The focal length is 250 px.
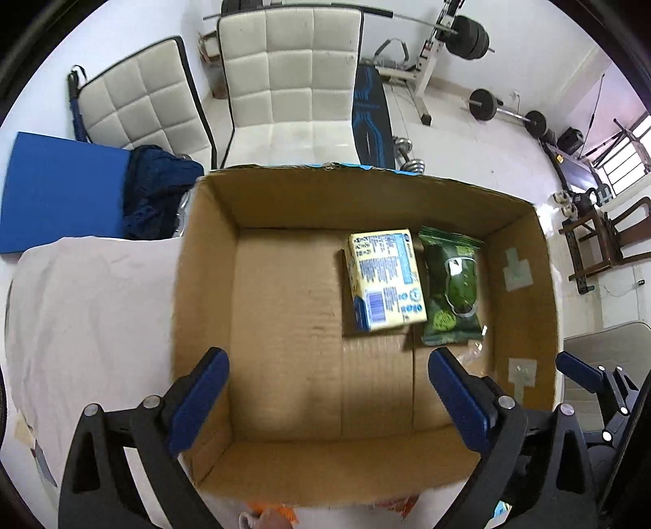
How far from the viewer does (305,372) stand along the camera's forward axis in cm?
24.4

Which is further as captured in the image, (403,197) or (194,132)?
(194,132)

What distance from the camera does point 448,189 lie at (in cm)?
20.3

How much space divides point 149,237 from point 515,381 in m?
0.806

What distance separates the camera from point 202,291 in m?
0.186

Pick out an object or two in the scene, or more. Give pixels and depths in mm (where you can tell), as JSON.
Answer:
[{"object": "open cardboard box", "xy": [204, 285], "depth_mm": 190}, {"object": "green snack bag", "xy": [450, 285], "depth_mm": 237}, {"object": "blue mat", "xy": [61, 187]}]

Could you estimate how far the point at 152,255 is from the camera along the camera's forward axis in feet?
0.937

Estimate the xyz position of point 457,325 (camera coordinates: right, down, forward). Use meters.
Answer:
(0.136, 0.058, 0.236)

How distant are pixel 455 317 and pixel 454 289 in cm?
3.0

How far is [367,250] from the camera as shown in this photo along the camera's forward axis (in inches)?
9.42

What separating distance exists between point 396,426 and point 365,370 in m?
0.082

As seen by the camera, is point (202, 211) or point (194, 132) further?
point (194, 132)

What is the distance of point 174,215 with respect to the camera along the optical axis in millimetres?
560

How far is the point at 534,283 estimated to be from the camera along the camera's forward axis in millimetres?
208

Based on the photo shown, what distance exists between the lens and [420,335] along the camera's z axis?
26.4 centimetres

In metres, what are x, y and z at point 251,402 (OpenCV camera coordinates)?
(-0.086, 0.141, 0.229)

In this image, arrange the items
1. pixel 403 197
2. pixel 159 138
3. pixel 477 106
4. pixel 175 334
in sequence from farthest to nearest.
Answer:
pixel 477 106 → pixel 159 138 → pixel 403 197 → pixel 175 334

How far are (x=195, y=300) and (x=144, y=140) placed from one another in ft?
2.295
